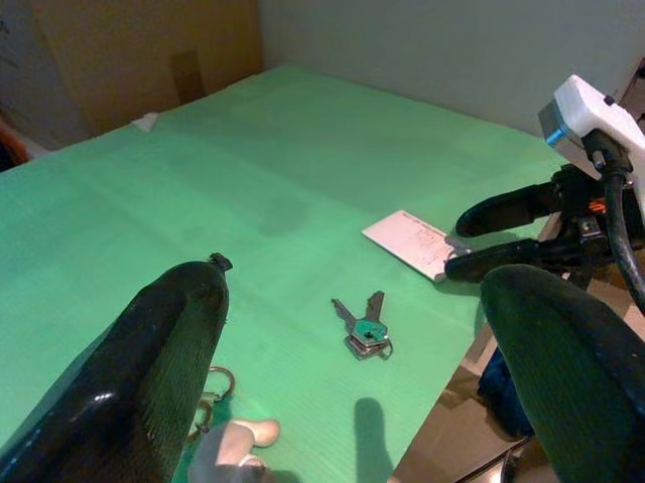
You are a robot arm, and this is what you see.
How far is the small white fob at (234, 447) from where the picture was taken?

0.207 m from the camera.

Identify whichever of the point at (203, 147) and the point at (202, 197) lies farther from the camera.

The point at (203, 147) is farther.

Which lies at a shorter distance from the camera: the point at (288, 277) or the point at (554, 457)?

It looks like the point at (554, 457) is nearer.

